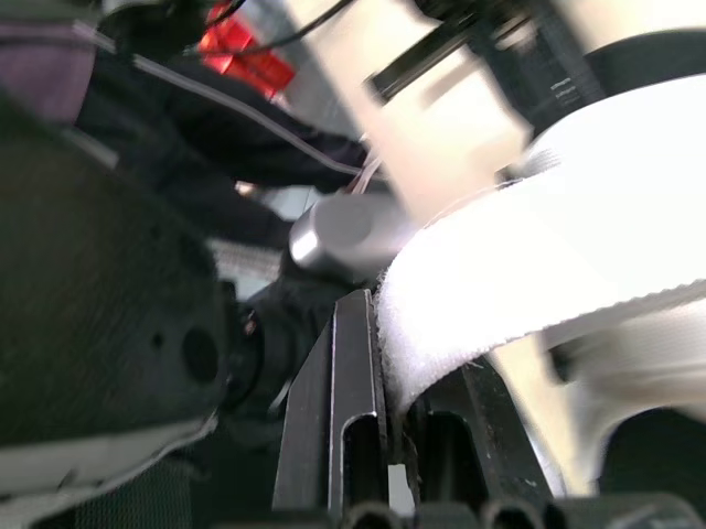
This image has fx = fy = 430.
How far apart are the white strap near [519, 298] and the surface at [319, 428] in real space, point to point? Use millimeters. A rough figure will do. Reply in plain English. Just about 32 millimeters.
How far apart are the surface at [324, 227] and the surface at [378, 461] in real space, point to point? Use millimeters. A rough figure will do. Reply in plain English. Just about 344 millimeters.
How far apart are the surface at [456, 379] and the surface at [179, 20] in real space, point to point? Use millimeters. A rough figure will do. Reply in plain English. Just about 293 millimeters.
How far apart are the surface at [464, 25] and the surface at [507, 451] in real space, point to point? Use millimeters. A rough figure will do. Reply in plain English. Just about 179 millimeters.
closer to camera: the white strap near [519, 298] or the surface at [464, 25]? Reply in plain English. The white strap near [519, 298] is nearer.
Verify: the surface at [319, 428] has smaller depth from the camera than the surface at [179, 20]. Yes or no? Yes
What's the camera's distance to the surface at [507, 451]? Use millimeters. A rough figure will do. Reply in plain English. Approximately 57 millimeters.
